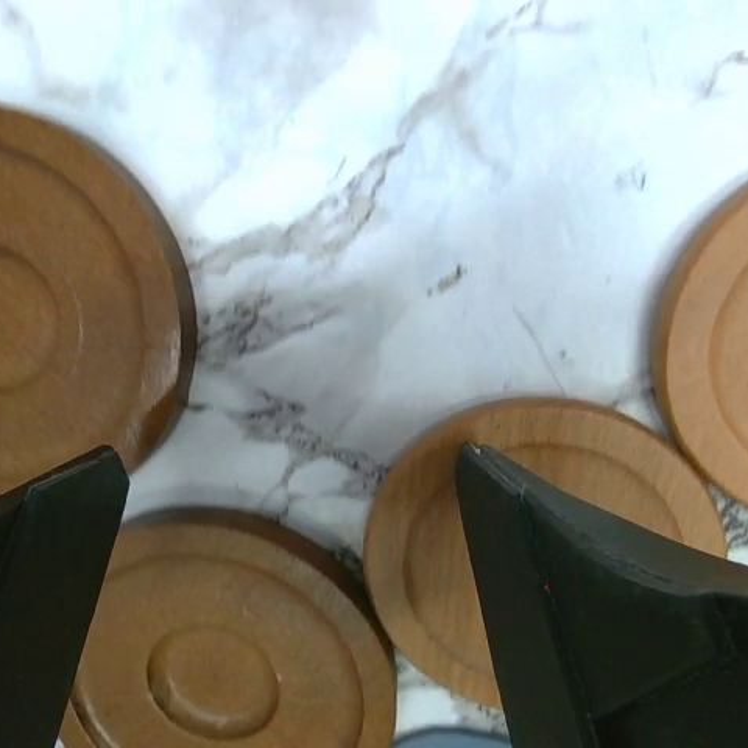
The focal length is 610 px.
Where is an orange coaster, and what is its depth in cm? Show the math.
Position in the image: (734, 331)
Endpoints: (733, 200), (733, 494)
Span in the image = 494 − 200 = 294 px
Physical span ≈ 6.9 cm
Distance = focal length × physical span ÷ span in the image = 610 × 6.9 ÷ 294 = 14.3 cm
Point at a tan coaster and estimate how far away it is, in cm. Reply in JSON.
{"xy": [7, 312], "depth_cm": 16.4}
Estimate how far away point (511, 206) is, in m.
0.143
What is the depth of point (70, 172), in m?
0.146
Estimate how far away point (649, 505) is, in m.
0.149
